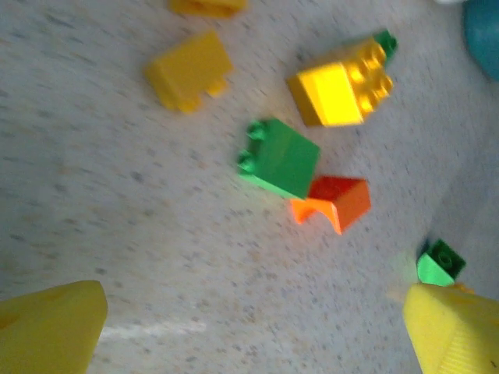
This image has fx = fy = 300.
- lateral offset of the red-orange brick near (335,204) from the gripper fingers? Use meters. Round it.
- 0.04 meters to the right or so.
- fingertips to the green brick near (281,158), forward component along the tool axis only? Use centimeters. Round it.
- Around 7 centimeters to go.
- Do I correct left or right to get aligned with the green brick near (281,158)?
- Right!
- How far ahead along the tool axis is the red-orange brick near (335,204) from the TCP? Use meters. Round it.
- Still 0.07 meters.
